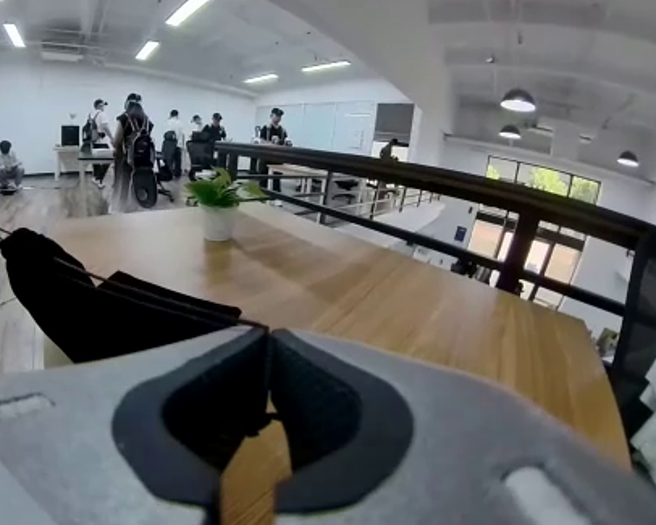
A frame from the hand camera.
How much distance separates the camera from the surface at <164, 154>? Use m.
2.96 m
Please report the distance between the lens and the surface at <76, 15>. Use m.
1.26 m
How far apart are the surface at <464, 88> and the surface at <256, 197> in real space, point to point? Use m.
5.96 m
